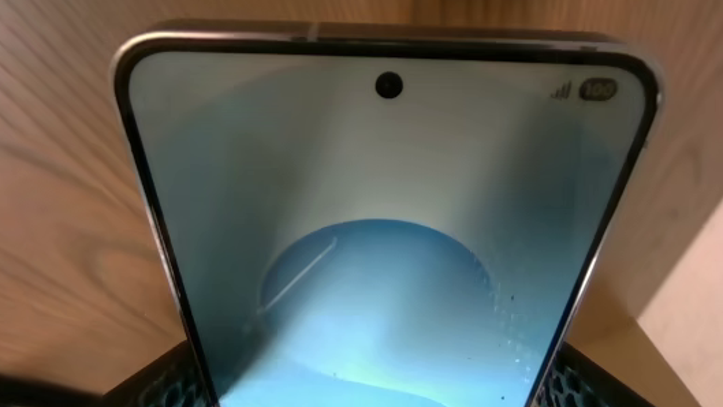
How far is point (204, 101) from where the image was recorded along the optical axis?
6.2 cm

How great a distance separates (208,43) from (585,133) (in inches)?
2.08

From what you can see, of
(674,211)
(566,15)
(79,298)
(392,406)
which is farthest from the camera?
(674,211)

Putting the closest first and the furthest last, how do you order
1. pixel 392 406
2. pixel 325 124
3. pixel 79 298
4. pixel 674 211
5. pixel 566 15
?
pixel 325 124, pixel 392 406, pixel 566 15, pixel 79 298, pixel 674 211

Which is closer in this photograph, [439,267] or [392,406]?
[439,267]

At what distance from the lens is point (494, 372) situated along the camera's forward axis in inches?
3.52

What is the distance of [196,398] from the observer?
0.308ft

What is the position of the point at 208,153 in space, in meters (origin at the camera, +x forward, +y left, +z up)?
(0.066, 0.022, 0.007)

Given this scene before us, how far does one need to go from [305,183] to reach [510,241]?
3.5 centimetres

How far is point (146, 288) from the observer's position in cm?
33.1

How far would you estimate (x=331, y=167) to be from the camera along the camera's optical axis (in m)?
0.07

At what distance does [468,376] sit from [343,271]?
3.7 cm

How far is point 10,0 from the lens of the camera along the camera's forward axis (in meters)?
0.17

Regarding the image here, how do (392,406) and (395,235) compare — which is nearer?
(395,235)

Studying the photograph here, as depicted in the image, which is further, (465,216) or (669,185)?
(669,185)

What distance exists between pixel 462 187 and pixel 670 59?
330 mm

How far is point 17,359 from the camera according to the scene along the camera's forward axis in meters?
0.35

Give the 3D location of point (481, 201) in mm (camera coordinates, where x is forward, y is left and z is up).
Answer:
(69, -19, 0)

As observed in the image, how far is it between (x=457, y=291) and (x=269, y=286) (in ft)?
0.11

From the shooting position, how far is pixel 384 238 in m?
0.07

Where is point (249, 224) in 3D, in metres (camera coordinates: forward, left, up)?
(0.072, 0.018, -0.003)

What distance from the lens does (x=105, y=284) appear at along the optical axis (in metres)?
0.31

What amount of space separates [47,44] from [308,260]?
0.580 ft
